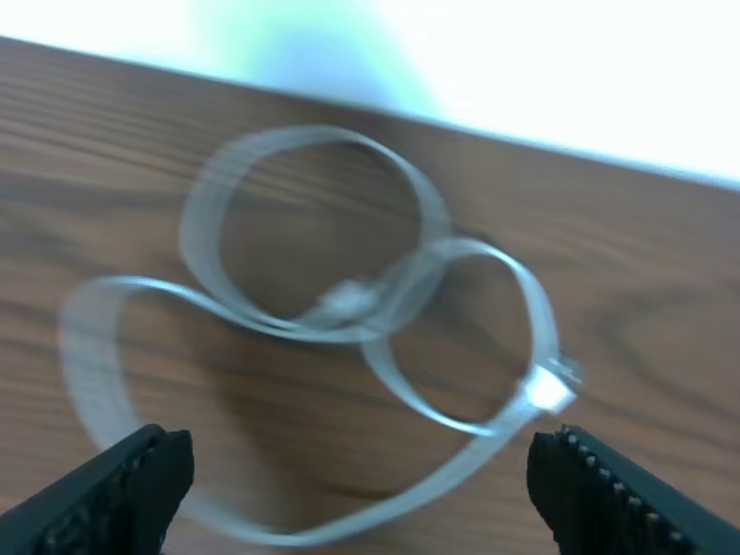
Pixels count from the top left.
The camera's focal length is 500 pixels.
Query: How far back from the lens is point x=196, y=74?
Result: Around 26.9 cm.
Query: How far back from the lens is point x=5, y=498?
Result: Around 19.0 cm.
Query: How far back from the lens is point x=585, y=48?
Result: Around 22.3 cm.
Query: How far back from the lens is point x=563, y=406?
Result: Around 23.5 cm.
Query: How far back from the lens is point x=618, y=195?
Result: Around 28.3 cm.
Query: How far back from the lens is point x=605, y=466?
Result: Around 7.7 cm.
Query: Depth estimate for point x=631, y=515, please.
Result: Around 6.9 cm.
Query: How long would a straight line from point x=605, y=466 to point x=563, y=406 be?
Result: Around 17.0 cm.
